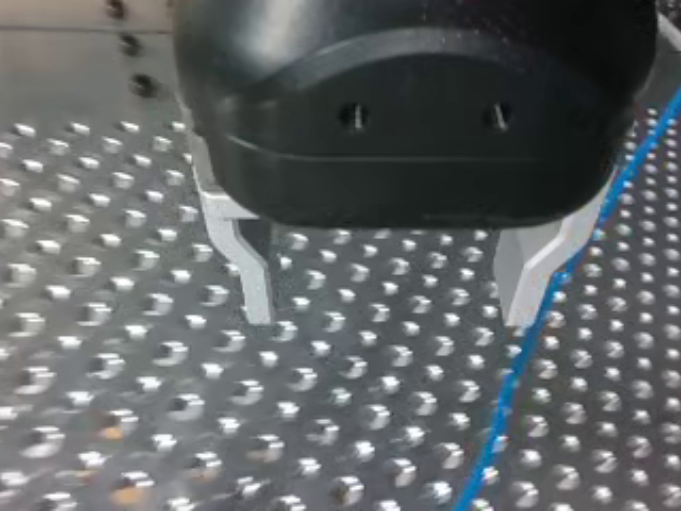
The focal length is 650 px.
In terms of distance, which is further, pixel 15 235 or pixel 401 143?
pixel 15 235

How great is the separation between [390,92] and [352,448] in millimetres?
153

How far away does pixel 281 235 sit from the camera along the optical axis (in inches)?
10.21

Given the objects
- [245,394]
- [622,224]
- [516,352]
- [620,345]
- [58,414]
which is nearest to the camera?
[58,414]

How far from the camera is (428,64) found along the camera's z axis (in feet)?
0.250

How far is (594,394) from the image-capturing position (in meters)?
0.256

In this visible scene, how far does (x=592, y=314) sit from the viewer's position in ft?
0.949

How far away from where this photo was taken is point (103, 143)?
263 mm

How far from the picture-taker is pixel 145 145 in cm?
27.0

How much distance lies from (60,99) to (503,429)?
0.220m

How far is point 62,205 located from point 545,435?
7.69 inches

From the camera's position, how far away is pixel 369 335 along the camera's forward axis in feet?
0.786

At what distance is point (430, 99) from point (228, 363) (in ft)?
0.504

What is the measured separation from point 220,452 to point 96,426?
0.036 meters

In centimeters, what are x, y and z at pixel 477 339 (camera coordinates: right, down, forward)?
(5.6, 3.4, 26.2)

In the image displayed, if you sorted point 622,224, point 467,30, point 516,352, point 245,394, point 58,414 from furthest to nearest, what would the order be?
point 622,224 > point 516,352 > point 245,394 > point 58,414 > point 467,30

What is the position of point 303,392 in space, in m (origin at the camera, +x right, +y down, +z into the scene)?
(-0.013, 0.046, 0.216)

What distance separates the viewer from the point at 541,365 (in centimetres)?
25.9

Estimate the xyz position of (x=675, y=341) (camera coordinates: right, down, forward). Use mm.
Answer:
(152, 39, 292)

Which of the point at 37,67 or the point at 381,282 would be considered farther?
the point at 37,67

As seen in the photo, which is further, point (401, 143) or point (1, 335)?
point (1, 335)

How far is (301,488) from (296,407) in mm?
27

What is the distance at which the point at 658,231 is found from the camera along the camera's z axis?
0.346 meters
